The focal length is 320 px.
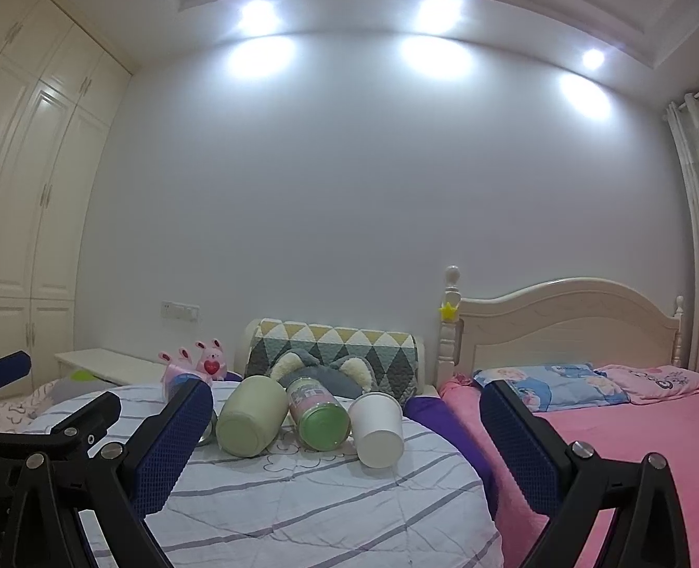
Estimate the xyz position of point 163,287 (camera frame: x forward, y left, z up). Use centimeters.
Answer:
(146.8, 96.1, -1.6)

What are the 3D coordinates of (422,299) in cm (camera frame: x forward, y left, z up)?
(136.3, -31.5, -6.5)

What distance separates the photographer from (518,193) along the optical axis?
4.470 feet

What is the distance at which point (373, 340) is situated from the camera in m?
1.25

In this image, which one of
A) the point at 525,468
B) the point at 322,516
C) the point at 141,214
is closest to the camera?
the point at 525,468

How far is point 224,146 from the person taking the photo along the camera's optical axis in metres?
1.50

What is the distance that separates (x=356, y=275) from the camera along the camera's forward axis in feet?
4.56

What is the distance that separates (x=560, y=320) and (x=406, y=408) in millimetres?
877

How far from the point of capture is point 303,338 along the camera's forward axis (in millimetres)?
1247

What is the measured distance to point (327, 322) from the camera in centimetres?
138.7

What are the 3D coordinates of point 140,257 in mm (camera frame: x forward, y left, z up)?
(1492, 1142, 151)

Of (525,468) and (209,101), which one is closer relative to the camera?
(525,468)

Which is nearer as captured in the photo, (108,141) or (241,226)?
(241,226)

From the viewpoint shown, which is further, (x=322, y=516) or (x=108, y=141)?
(x=108, y=141)

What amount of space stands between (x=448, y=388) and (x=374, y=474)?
1021 millimetres

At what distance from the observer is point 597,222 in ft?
4.34

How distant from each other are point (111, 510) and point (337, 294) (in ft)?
4.43

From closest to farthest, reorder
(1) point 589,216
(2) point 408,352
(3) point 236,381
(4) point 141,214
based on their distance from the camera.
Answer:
(3) point 236,381
(2) point 408,352
(1) point 589,216
(4) point 141,214

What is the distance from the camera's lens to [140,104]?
160.5 centimetres

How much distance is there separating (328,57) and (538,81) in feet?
4.15

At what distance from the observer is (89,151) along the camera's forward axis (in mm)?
1488

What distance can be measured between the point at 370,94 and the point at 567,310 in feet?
4.77

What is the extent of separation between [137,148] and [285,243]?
124.0cm
